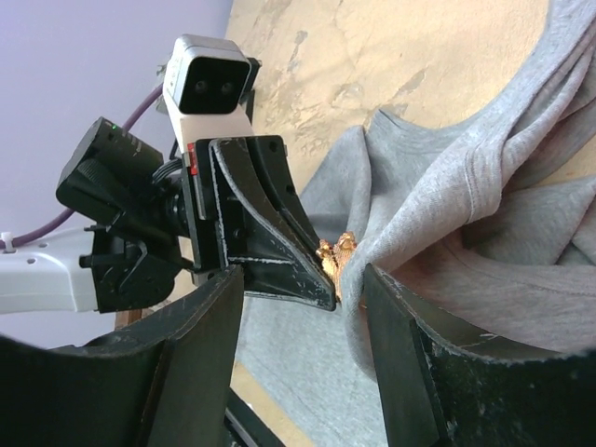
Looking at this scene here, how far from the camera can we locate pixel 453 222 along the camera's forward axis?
172 mm

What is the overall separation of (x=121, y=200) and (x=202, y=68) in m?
0.116

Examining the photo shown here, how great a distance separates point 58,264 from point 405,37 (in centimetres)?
34.0

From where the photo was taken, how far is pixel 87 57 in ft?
2.207

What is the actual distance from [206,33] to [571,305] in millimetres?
847

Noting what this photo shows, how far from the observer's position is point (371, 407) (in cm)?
26.0

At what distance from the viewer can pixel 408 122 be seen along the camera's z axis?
284 mm

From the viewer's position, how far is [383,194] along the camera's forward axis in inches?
11.25

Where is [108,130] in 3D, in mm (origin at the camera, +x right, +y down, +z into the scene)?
(-138, -69, 254)

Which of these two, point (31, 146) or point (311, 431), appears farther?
point (31, 146)

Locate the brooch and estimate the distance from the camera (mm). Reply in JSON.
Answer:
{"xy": [337, 256], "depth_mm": 190}

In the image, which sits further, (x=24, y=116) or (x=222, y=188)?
(x=24, y=116)

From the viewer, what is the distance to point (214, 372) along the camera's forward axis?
103 millimetres

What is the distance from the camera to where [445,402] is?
6.2 cm

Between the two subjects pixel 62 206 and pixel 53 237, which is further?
pixel 62 206

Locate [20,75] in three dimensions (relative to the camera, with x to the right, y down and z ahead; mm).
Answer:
(-490, -264, 623)

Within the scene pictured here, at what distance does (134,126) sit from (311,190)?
51.1 cm

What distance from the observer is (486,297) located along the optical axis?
0.588 ft
